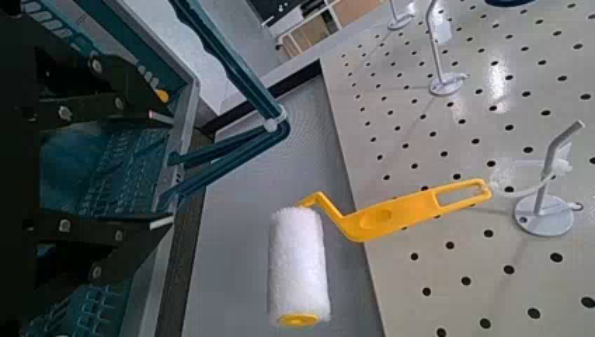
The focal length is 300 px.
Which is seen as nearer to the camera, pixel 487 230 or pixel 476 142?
pixel 487 230

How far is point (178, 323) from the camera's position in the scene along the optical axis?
37.6cm

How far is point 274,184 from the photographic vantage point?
1.436 feet

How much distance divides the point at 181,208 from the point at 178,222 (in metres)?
0.025

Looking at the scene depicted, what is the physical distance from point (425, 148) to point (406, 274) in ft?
0.421

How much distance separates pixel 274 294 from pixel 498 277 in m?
0.157

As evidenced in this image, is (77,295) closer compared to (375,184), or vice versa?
(77,295)

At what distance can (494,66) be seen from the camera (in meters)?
0.317

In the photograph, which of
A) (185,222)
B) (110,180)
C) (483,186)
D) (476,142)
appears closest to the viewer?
(483,186)

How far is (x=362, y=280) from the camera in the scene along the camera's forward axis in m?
0.291

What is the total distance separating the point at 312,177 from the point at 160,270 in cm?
23.6

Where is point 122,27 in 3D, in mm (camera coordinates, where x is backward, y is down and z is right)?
(-296, -141, -173)

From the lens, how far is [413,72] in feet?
1.237

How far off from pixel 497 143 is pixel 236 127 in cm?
45.1

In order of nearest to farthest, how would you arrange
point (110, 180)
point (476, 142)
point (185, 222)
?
point (476, 142) → point (110, 180) → point (185, 222)

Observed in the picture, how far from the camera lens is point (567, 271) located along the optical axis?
194mm

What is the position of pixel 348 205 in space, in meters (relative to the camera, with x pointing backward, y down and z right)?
(-0.348, 0.040, 0.057)

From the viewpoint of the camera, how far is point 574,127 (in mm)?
144

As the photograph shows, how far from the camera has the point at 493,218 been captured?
0.235 metres

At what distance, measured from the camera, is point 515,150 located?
25.5 centimetres

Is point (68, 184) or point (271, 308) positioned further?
point (68, 184)

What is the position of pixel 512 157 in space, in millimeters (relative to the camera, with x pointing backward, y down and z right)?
(-253, -11, 180)

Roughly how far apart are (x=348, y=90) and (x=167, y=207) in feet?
0.958
